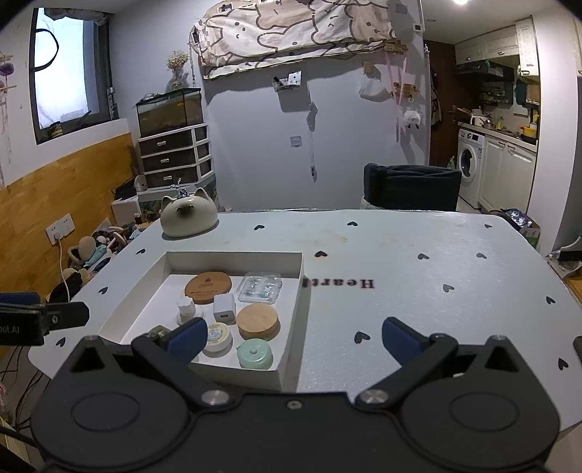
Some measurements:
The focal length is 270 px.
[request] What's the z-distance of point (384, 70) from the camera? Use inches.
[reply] Roughly 40 in.
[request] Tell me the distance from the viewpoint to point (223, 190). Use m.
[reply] Close to 1.47 m.
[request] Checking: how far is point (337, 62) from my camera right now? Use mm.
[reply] Close to 1033 mm.
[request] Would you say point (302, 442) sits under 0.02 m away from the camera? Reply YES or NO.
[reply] NO
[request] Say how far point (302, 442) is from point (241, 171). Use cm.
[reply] Just about 147 cm.
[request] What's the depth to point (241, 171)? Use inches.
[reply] That's 55 in.
